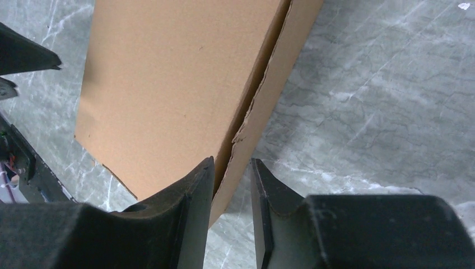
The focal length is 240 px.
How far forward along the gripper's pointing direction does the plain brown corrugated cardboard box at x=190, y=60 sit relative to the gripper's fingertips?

approx. 7.3 cm

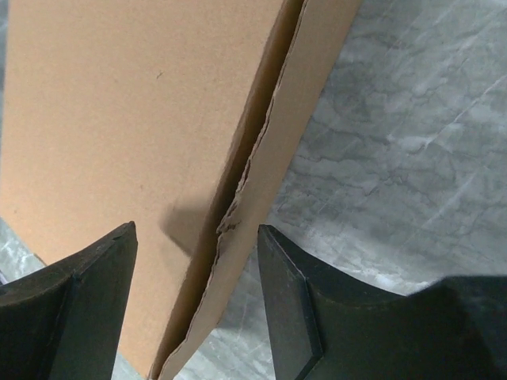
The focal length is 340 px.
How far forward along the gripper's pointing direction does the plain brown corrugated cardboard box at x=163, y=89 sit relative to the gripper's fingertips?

approx. 4.5 cm

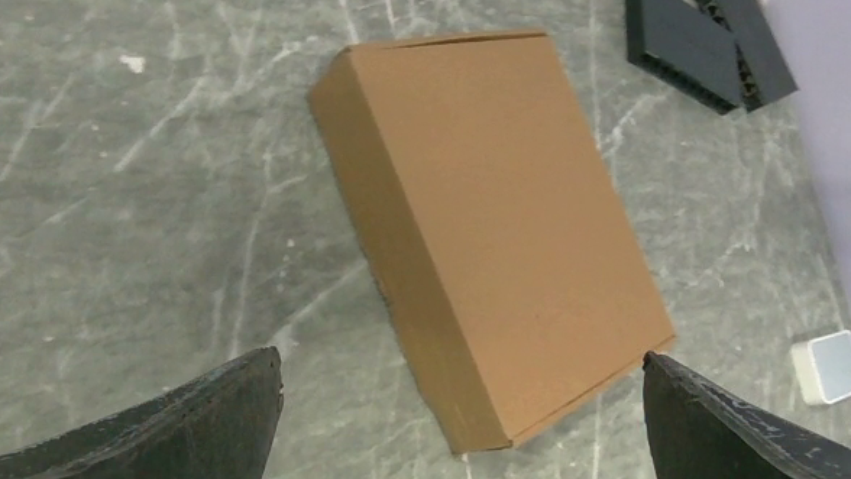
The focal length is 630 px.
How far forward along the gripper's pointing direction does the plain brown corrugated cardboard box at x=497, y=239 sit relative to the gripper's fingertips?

approx. 19.9 cm

